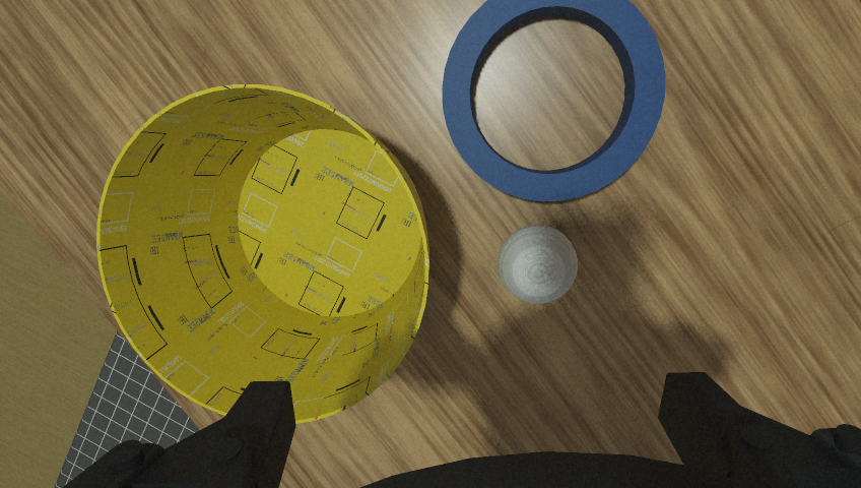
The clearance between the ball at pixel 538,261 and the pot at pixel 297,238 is 37 mm.
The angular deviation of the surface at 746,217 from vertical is 90 deg.
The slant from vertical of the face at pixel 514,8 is 90 deg.
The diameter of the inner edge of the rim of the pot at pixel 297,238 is 135 mm.
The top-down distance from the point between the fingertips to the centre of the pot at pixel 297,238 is 93 mm.
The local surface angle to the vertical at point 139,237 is 9 deg.
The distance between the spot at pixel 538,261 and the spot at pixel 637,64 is 100 mm.
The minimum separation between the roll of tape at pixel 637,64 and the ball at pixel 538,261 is 13 mm.
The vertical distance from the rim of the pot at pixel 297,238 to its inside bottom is 90 mm.
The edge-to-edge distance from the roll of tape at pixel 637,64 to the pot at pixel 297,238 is 26 mm.
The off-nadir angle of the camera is 14 deg.
